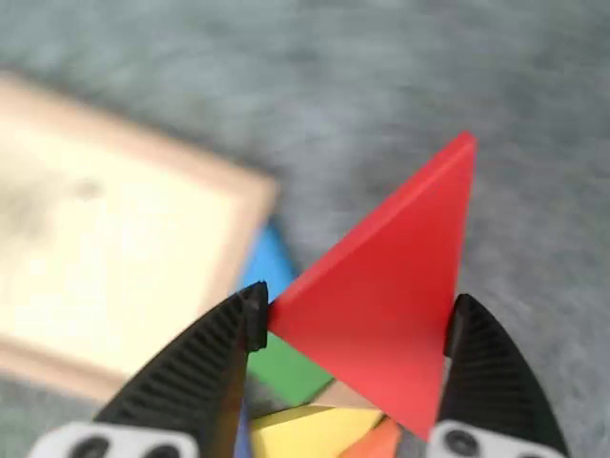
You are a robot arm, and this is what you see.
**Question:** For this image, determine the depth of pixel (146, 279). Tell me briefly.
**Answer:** Around 175 millimetres.

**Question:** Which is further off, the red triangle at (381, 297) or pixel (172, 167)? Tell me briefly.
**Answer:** Farther: pixel (172, 167)

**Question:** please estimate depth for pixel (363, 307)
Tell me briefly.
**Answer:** 114 millimetres from the camera.

